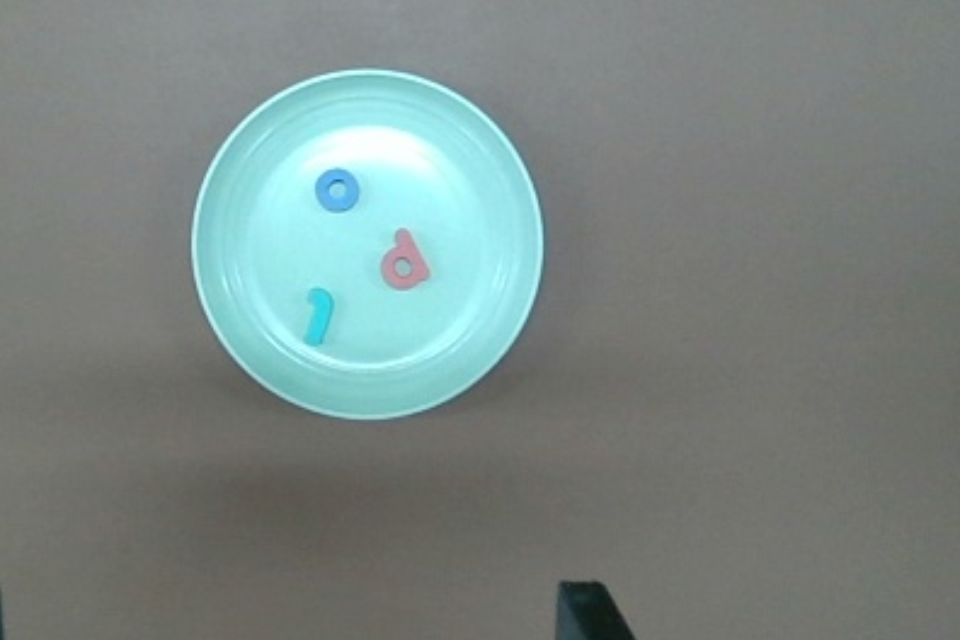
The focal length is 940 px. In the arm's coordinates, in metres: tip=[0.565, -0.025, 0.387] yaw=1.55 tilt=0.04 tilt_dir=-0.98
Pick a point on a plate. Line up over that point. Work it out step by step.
Plate: at (369, 231)
Spot straight below the gripper: (346, 281)
Offset right in the picture ≈ 0.014 m
Offset up in the picture ≈ 0.029 m
Picture right, in the arm's axes = (cos(yaw), sin(yaw)) = (cos(1.55), sin(1.55)) = (0.021, 1.000)
Picture up, in the arm's axes = (-sin(yaw), cos(yaw)) = (-1.000, 0.021)
Move = offset right × picture right + offset up × picture up = 0.014 × (0.021, 1.000) + 0.029 × (-1.000, 0.021) = (-0.029, 0.015) m
Goal = tip + move = (0.565, -0.025) + (-0.029, 0.015) = (0.536, -0.010) m
Length of the move = √((-0.029)² + 0.015²) = 0.033 m
Already lined up (within 0.02 m)? 0.033 ≥ 0.02, so no
